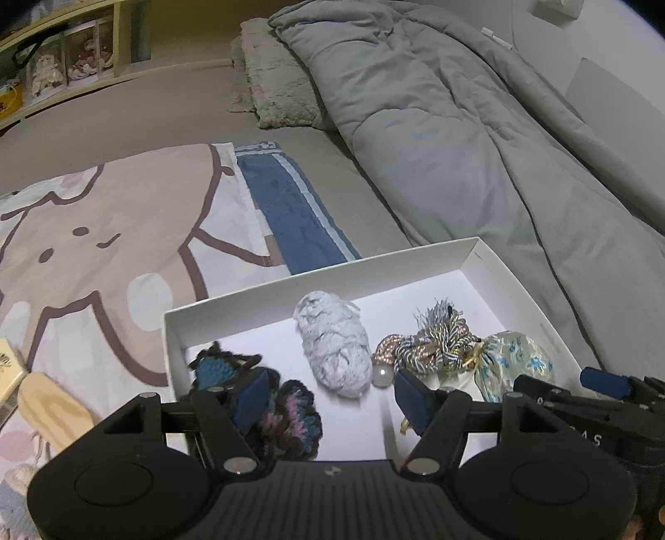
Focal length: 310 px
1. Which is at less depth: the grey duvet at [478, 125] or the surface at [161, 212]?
the surface at [161, 212]
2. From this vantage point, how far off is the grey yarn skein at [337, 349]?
0.201 m
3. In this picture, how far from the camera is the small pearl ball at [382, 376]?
0.226 m
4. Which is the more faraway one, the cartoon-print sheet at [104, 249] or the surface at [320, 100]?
the surface at [320, 100]
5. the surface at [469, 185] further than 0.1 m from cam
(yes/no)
yes
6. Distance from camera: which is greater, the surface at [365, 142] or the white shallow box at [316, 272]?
the surface at [365, 142]
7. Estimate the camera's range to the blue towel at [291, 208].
0.341 m
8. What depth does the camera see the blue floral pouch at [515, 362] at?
0.235 m
